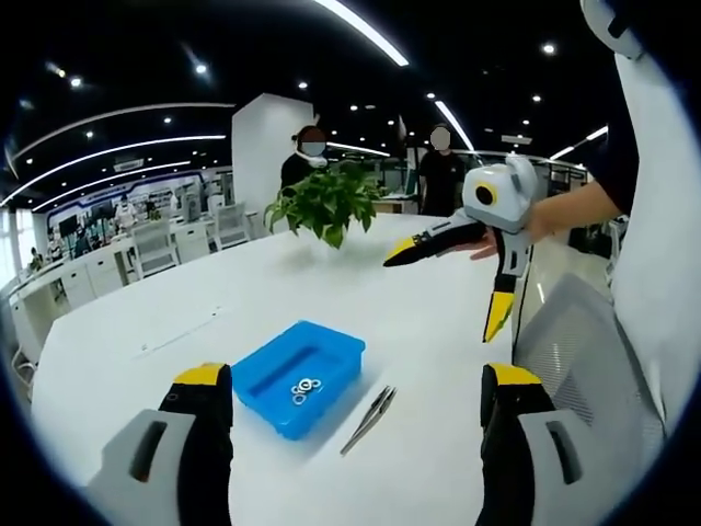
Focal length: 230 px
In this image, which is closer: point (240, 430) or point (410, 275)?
point (240, 430)
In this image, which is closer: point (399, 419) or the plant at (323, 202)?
point (399, 419)
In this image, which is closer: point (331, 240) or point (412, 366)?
point (412, 366)
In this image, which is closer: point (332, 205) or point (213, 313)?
point (213, 313)
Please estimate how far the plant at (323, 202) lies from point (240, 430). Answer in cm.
59.9
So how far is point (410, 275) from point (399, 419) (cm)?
46.6
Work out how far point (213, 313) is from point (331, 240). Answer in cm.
41.2
